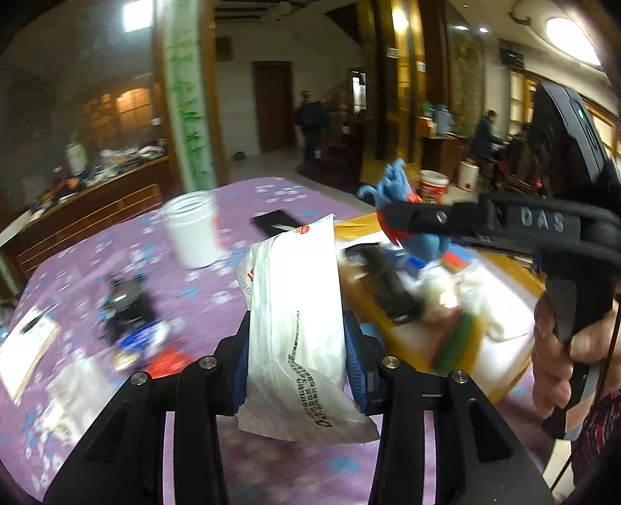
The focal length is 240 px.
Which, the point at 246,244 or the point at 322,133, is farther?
the point at 322,133

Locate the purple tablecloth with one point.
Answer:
(272, 478)

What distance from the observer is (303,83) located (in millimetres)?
3826

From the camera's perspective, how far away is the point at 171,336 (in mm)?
247

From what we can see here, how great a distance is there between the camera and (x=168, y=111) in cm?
85.1

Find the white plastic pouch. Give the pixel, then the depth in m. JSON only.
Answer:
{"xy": [297, 311], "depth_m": 0.100}

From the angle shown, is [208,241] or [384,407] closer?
[384,407]

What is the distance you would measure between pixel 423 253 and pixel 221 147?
122.3cm

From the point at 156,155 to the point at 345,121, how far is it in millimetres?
2955

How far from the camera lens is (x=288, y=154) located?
4113mm

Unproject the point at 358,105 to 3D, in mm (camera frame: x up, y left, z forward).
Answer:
(2228, -888, 2985)

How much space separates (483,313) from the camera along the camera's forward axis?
22.4 centimetres

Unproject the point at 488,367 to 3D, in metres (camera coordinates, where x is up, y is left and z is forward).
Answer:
(-0.120, -0.204, 0.175)

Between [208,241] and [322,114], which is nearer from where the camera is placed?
[208,241]

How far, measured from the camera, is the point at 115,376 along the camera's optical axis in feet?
0.626

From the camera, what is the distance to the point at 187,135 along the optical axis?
1052mm

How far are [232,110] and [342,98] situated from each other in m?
1.961

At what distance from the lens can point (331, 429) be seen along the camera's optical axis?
0.242ft

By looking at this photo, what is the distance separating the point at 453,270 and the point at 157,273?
45.5 cm
